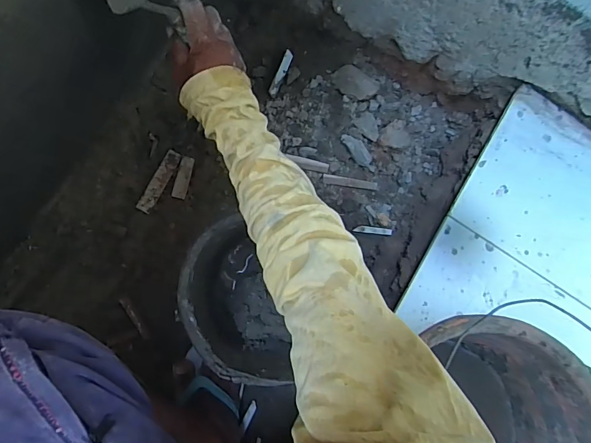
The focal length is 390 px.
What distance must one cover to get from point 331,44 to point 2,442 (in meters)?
0.742

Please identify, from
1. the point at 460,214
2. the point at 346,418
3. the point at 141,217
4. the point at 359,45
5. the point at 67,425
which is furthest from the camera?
the point at 359,45

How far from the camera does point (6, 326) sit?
0.323 metres

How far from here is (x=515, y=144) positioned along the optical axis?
635 mm

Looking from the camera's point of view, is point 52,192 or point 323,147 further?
point 323,147

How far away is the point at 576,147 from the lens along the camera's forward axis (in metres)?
0.659

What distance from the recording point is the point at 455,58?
64.0cm

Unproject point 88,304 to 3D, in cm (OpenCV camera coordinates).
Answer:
(-34.0, 13.6, 63.0)

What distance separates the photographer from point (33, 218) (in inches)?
24.23

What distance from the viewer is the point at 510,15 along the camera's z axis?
0.530 meters

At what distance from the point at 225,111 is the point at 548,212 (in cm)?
52.4

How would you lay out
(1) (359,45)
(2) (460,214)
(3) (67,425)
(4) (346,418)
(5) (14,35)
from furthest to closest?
(1) (359,45) → (2) (460,214) → (5) (14,35) → (3) (67,425) → (4) (346,418)

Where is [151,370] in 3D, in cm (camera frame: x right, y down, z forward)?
(-25.0, 25.5, 66.6)

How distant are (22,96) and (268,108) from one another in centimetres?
39.7

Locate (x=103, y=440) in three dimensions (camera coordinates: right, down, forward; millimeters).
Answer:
(-166, 188, 331)

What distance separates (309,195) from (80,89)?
34.8cm

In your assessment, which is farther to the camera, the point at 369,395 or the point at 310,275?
the point at 310,275

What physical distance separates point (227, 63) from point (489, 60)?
41.1 cm

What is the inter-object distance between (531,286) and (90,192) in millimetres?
721

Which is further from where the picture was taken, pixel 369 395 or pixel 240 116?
pixel 240 116

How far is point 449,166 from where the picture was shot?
73.4cm

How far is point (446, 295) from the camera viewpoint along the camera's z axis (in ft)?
1.945

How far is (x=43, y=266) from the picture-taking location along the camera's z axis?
616 millimetres
